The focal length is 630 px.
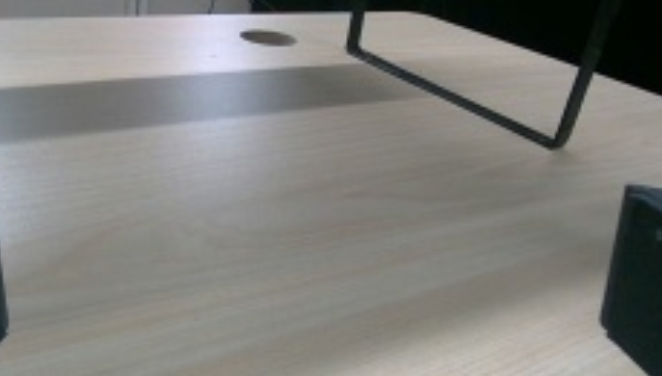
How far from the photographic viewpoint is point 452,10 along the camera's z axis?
1496 millimetres

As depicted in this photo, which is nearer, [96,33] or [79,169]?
[79,169]

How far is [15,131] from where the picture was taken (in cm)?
35.4

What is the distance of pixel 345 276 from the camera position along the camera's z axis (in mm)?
282

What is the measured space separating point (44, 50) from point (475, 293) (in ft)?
1.327

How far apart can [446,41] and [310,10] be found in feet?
3.390

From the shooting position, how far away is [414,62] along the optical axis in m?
0.651

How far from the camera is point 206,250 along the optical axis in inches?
11.06

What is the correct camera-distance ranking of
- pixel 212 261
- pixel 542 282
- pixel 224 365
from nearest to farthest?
pixel 224 365 < pixel 212 261 < pixel 542 282

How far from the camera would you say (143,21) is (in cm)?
63.8

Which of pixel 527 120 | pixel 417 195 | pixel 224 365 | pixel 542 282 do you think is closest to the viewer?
pixel 224 365

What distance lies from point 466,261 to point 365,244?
48mm

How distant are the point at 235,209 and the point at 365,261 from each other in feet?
0.235

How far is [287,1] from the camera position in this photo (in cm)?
174.0

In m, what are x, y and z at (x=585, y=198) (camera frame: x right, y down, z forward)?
(0.153, 0.006, 0.404)

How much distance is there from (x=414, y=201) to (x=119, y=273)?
0.174 m

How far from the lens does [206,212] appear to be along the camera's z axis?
0.311 m

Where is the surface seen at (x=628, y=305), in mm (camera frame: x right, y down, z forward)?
(44, 17, 100)

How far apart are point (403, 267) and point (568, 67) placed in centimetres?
51.1

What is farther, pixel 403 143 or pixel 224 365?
pixel 403 143

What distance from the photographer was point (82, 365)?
0.205m

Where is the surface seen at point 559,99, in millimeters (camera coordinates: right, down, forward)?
(207, -81, 602)
